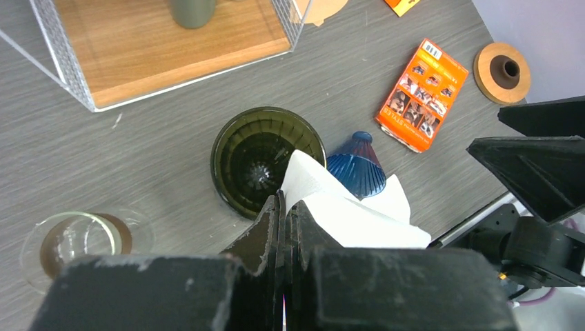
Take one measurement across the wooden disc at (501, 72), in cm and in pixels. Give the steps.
Real size ≈ 12.1 cm
Edges: (480, 51), (525, 96)
Apparent size = sqrt((525 - 480)^2 + (96 - 51)^2) = 64 px
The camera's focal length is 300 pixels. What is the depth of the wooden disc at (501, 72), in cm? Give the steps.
Distance = focal length * real size / apparent size = 300 * 12.1 / 64 = 56.7 cm
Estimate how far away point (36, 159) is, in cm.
37.6
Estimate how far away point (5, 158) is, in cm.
36.9
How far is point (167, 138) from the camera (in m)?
0.416
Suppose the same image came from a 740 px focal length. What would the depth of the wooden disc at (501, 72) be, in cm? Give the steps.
Distance = focal length * real size / apparent size = 740 * 12.1 / 64 = 139.9 cm
